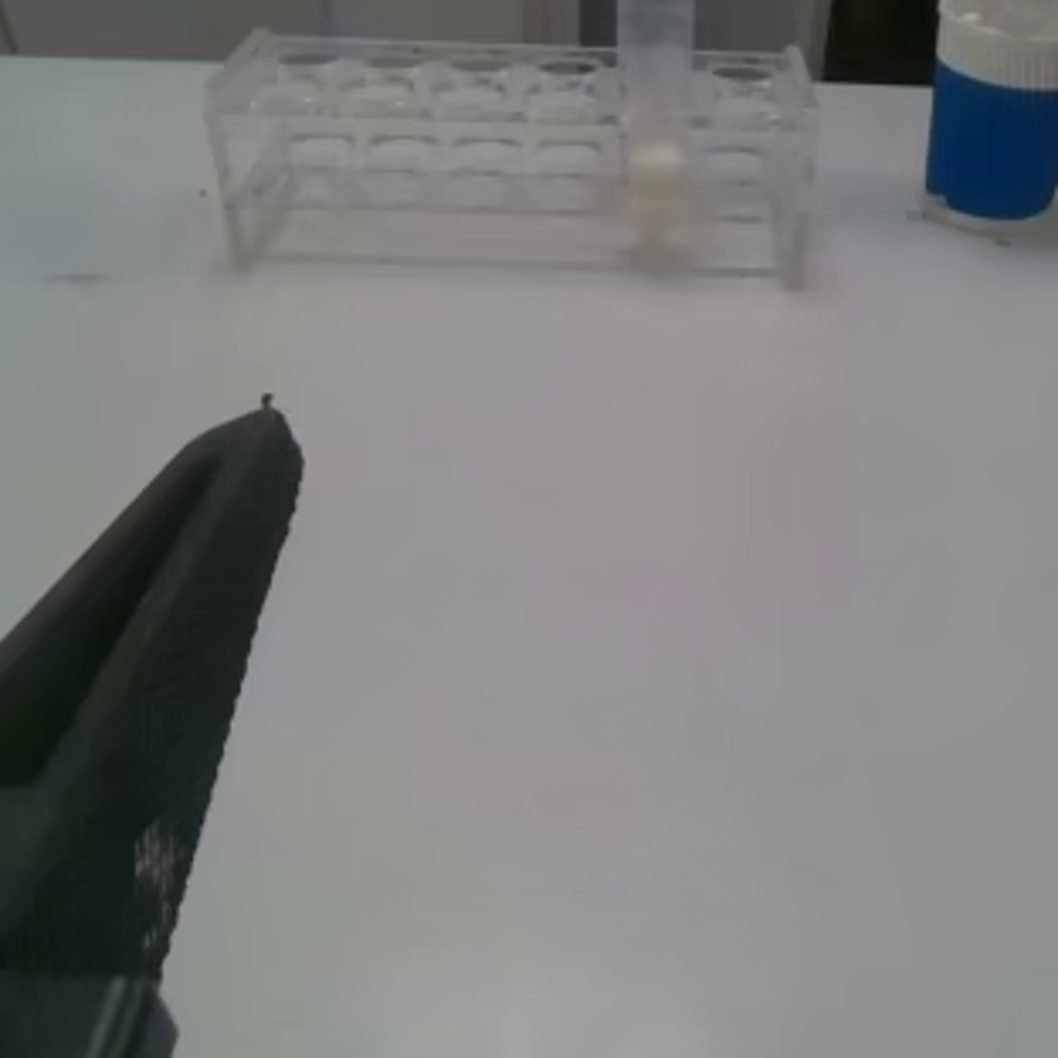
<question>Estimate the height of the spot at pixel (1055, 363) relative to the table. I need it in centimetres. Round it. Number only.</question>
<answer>0</answer>
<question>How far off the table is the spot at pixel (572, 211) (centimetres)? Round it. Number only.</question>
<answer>2</answer>
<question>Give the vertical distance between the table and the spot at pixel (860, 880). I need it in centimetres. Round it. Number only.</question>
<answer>0</answer>
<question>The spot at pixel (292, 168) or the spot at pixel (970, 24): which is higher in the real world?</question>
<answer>spot at pixel (970, 24)</answer>
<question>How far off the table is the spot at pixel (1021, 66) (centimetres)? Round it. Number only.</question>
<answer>7</answer>
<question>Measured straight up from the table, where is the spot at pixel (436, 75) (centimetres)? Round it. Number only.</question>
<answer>6</answer>
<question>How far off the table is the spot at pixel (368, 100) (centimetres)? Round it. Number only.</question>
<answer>6</answer>
